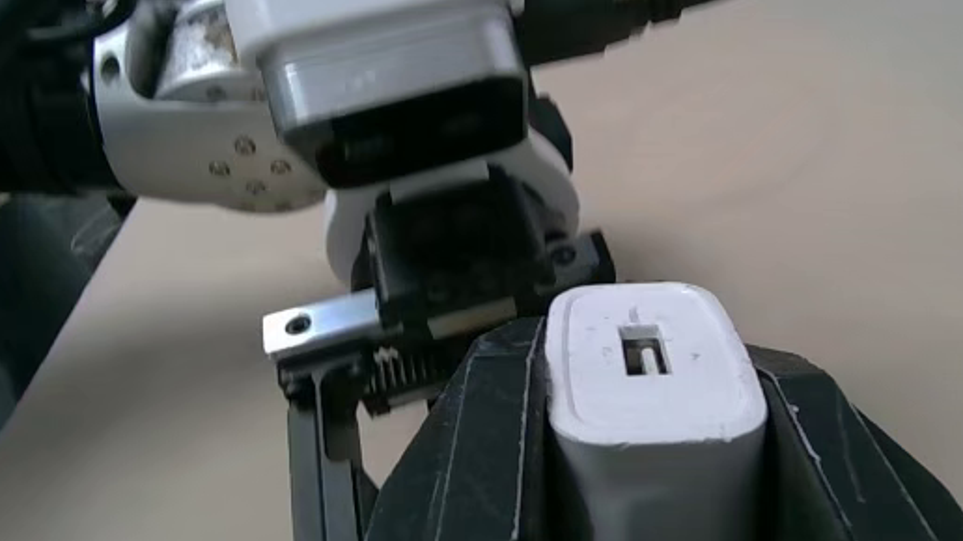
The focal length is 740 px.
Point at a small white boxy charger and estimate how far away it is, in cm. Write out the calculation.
Location: (655, 396)
Opposite edges: (561, 499), (756, 489)
Size in pixels = sqrt((756 - 561)^2 + (499 - 489)^2) = 195 px
Actual size ≈ 1.9 cm
Distance from the camera = focal length * actual size / size in pixels = 740 * 1.9 / 195 = 7.2 cm
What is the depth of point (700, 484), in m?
0.070
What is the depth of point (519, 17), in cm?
13.5
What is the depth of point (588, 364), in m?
0.079
